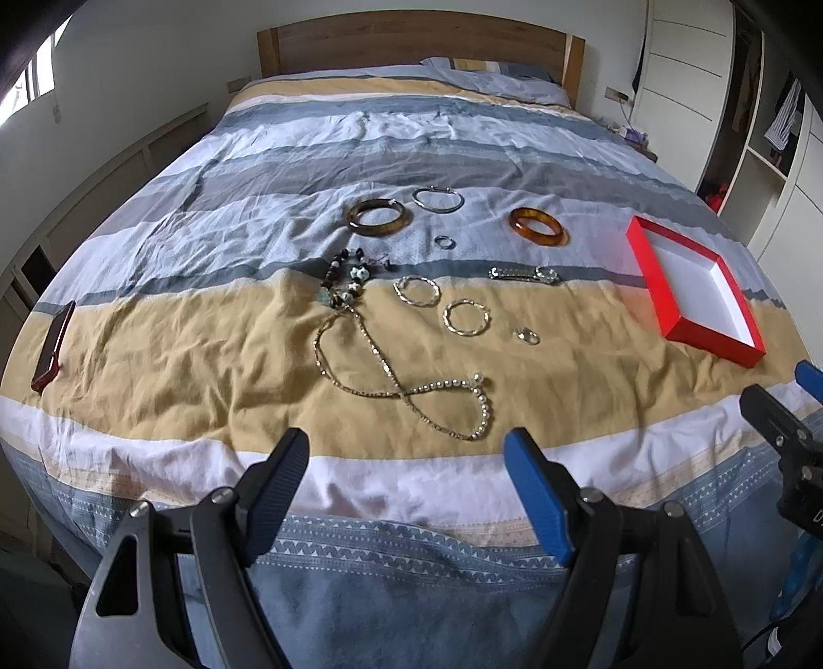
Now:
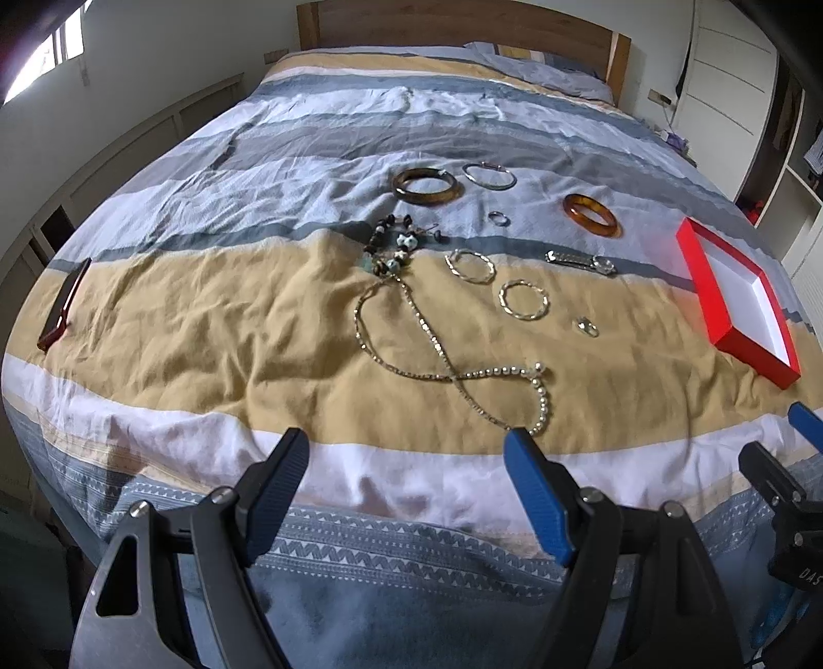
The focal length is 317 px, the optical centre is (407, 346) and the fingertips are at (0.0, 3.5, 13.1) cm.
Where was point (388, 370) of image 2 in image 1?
[345, 392]
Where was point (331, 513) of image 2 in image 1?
[304, 516]
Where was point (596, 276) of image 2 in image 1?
[540, 286]
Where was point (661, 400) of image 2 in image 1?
[606, 395]
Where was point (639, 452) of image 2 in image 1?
[586, 445]
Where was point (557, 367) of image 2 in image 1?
[496, 376]
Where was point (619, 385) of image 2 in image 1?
[560, 387]
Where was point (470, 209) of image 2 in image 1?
[418, 235]
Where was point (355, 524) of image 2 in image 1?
[324, 524]
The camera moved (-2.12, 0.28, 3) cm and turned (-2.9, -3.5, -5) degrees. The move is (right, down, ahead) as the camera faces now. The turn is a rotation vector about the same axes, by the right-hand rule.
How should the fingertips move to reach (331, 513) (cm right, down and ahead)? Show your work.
In image 1: (304, 516)
Lens distortion: too large to triangulate
Depth by eye ≈ 14.3 cm
Right of the camera ≈ -3.9 cm
Down from the camera ≈ 8.5 cm
From the fingertips = (right, down, depth) − fingertips = (-3.9, 8.5, 14.3) − (0.0, 3.5, 13.1) = (-3.9, 5.0, 1.2) cm
Between the fingers? no
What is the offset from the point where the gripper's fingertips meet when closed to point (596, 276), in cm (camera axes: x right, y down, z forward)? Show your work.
In image 1: (540, 286)
Lens distortion: too large to triangulate
Depth by eye ≈ 25.0 cm
Right of the camera ≈ 17.5 cm
Down from the camera ≈ -6.5 cm
From the fingertips = (right, down, depth) − fingertips = (17.5, -6.5, 25.0) − (0.0, 3.5, 13.1) = (17.5, -10.0, 11.9) cm
Between the fingers? no
